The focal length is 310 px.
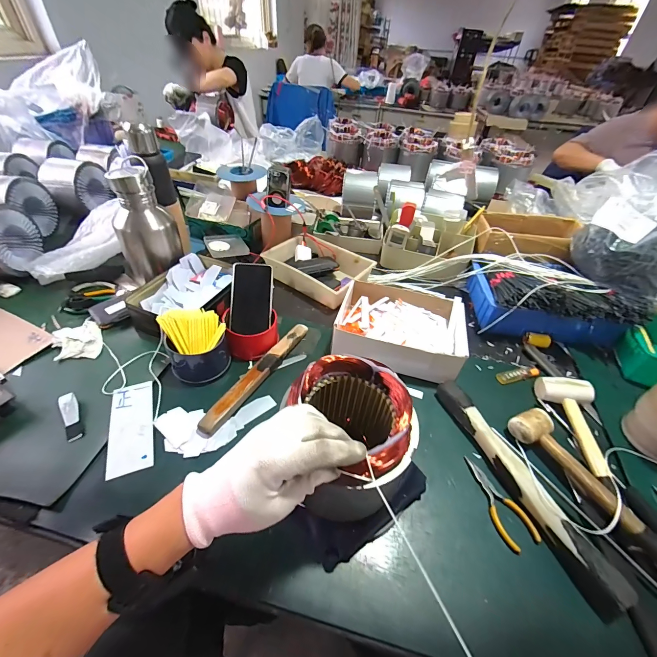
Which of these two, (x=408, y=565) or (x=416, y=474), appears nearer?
(x=408, y=565)

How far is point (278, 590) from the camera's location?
351 millimetres

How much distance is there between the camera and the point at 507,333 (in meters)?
0.688

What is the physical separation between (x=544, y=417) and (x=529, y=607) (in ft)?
0.823

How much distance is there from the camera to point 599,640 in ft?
1.128

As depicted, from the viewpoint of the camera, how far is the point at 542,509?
1.336 feet

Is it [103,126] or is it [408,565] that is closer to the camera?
[408,565]

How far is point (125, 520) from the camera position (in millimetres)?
270

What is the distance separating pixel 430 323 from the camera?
2.132 ft

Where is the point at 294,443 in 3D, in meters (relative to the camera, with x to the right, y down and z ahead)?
(-0.028, 0.098, 0.261)

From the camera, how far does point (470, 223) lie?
2.835 feet

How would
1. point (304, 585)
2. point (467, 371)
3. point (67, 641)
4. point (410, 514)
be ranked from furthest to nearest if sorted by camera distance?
point (467, 371), point (410, 514), point (304, 585), point (67, 641)

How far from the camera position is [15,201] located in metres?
0.757

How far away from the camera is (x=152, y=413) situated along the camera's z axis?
492 mm

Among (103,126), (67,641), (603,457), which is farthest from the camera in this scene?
(103,126)

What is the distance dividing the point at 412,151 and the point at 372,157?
0.170m

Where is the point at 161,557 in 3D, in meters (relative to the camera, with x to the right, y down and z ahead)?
(-0.136, 0.187, 0.251)

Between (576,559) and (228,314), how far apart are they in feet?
2.037

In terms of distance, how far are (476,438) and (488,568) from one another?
6.49 inches

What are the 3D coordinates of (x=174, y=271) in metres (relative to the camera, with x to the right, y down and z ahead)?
(-0.339, -0.125, 0.679)

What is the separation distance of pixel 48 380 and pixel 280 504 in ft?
1.667

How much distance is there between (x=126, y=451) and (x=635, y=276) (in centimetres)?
95.6
